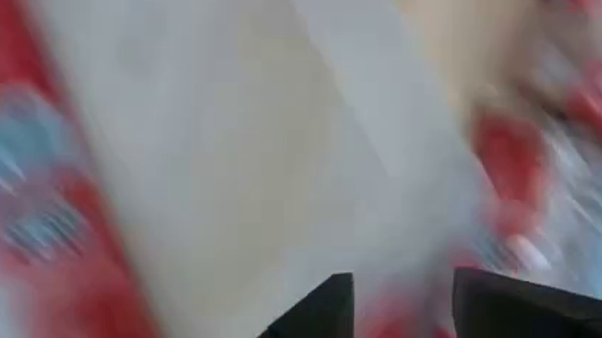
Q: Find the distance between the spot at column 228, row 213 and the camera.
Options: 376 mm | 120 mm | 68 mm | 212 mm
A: 212 mm
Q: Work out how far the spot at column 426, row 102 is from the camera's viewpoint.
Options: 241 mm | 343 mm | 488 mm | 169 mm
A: 241 mm
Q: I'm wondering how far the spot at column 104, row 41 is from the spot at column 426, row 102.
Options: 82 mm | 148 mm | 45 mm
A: 148 mm
